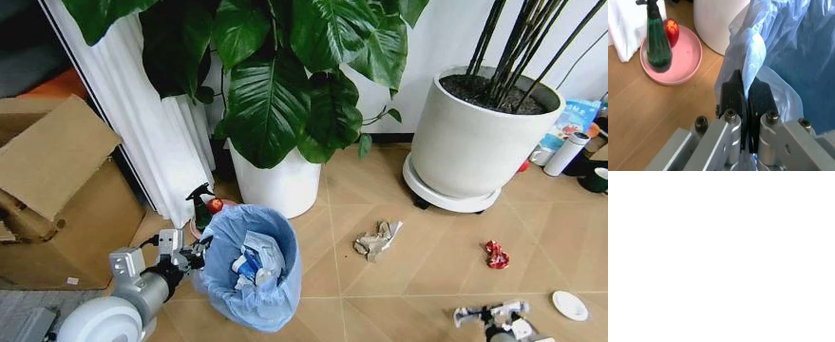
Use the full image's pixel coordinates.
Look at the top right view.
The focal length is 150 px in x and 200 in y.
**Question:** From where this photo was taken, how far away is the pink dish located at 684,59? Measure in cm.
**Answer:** ~56.1 cm

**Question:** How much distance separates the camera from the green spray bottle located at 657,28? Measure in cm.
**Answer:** ~43.1 cm

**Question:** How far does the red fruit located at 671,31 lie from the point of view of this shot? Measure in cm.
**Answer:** ~52.1 cm

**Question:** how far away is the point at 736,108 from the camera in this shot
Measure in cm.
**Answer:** ~9.8 cm

